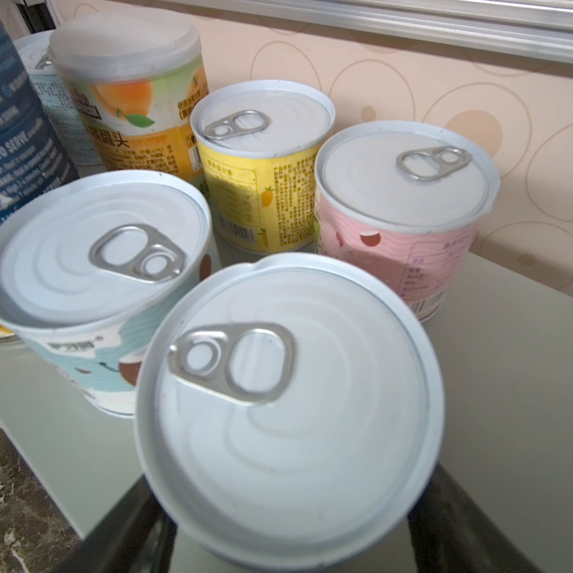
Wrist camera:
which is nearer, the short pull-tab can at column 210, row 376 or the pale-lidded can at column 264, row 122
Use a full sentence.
Measured from the camera, the closer of the short pull-tab can at column 210, row 376 and the pale-lidded can at column 264, row 122 is the short pull-tab can.
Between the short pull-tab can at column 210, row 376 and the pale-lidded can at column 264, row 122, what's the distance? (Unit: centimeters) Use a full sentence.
Measured point to point, the short pull-tab can at column 210, row 376 and the pale-lidded can at column 264, row 122 are 13 cm apart.
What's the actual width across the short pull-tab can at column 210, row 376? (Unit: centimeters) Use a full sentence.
A grasp on the short pull-tab can at column 210, row 376 requires a jaw opening of about 2 cm.
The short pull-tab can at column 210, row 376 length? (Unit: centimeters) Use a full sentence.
At full length, the short pull-tab can at column 210, row 376 measures close to 3 cm.
